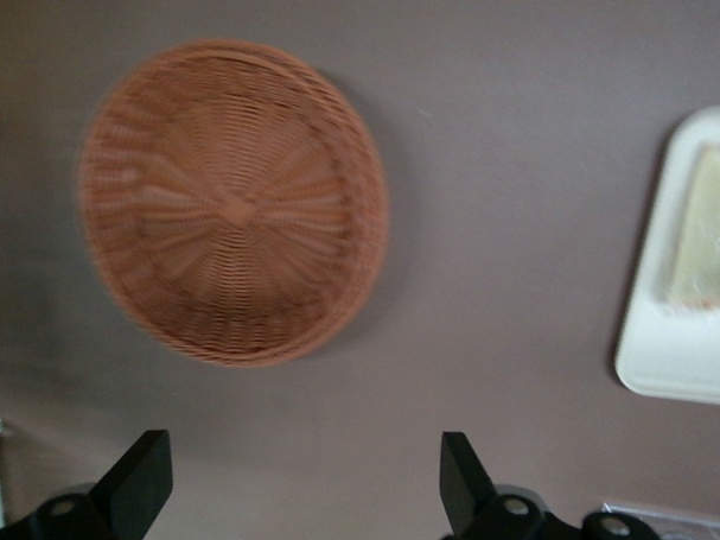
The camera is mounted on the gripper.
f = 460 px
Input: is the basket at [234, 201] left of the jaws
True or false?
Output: true
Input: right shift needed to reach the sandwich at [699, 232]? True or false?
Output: true
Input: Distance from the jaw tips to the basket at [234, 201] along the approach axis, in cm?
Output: The basket at [234, 201] is 30.8 cm ahead.
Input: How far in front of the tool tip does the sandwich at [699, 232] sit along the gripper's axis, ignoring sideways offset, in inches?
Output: Looks like 10.4 in.
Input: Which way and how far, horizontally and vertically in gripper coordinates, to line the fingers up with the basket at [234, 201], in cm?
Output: It's 9.4 cm to the left and 9.1 cm up.
